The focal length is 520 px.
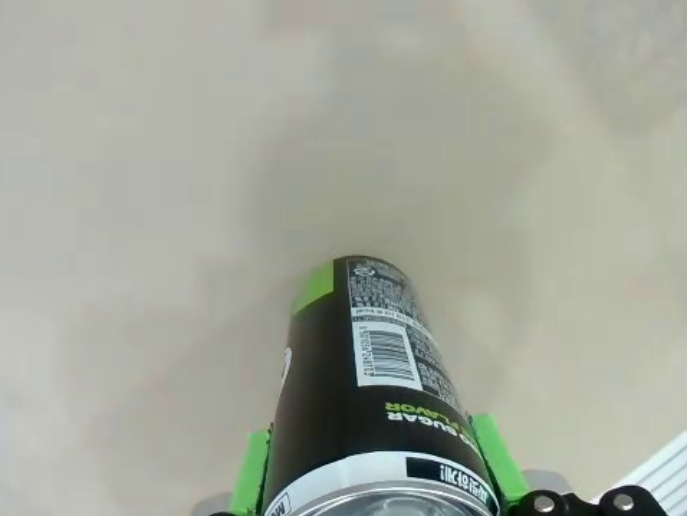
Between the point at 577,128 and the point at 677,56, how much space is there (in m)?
0.07

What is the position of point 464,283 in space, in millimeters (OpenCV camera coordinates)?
(57, 12, 239)

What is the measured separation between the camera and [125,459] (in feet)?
0.86

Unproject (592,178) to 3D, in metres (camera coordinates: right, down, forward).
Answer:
(0.117, -0.039, 0.225)

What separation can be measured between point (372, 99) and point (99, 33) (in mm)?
124

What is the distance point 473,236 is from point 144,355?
6.69 inches

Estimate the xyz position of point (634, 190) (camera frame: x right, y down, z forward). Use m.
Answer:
(0.143, -0.036, 0.228)

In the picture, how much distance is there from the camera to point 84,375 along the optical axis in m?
0.25

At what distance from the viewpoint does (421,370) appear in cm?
13.5

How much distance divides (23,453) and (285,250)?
0.21m

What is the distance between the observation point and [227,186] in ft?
0.72

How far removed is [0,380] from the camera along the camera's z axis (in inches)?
9.65

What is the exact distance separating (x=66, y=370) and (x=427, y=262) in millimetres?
194

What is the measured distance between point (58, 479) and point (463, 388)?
9.84 inches

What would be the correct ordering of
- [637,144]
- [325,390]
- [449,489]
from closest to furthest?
[449,489], [325,390], [637,144]

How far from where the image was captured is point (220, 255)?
23.0cm

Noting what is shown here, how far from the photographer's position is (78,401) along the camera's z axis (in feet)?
0.82

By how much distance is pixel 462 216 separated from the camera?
22.9 centimetres

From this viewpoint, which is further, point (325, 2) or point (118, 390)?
point (118, 390)

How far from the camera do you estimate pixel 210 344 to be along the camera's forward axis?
244mm

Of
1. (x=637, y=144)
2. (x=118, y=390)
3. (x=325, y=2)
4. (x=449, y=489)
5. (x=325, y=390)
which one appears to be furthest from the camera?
(x=118, y=390)

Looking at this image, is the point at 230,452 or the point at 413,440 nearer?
the point at 413,440

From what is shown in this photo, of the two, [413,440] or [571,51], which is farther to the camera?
[571,51]
